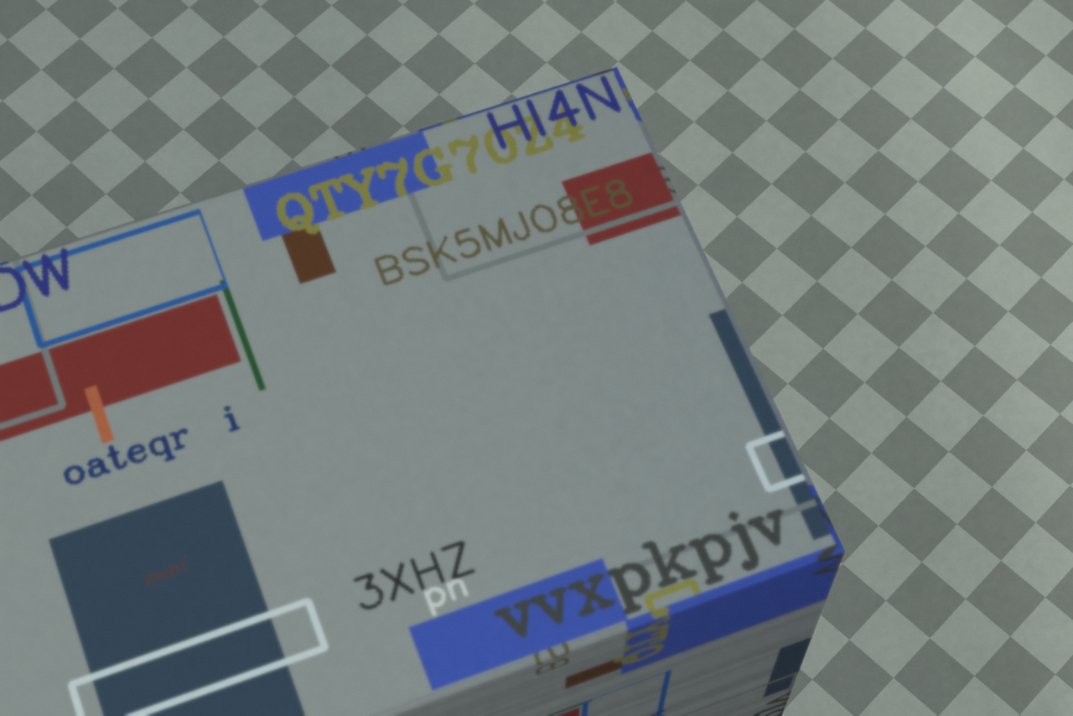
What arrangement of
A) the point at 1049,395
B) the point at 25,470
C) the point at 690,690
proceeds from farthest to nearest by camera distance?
the point at 1049,395, the point at 690,690, the point at 25,470

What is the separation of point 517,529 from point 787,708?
176mm

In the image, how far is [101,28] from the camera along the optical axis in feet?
1.50

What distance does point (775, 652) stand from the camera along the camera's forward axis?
26.1cm

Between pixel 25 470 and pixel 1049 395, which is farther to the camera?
pixel 1049 395

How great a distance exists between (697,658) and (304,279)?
6.0cm

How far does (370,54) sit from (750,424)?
0.764 feet

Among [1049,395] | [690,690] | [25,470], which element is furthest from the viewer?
[1049,395]

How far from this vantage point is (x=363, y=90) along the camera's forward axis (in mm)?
453

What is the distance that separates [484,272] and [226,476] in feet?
0.12

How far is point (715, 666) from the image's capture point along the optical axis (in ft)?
0.84

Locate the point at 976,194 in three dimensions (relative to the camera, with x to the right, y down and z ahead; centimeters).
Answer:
(8.6, -3.2, 44.5)

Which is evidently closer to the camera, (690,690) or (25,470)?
(25,470)

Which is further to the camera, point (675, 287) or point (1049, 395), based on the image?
point (1049, 395)

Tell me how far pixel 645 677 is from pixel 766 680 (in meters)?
0.03

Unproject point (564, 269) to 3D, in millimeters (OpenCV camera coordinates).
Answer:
(3, -10, 249)

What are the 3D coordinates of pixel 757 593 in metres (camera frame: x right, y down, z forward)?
(0.023, 0.024, 0.238)

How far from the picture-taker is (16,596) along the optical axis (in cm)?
23.2

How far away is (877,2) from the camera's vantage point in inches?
18.28

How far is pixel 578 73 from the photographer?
1.496ft

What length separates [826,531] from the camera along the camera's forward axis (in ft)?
0.78

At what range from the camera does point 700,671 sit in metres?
0.26

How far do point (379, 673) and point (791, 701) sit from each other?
184mm
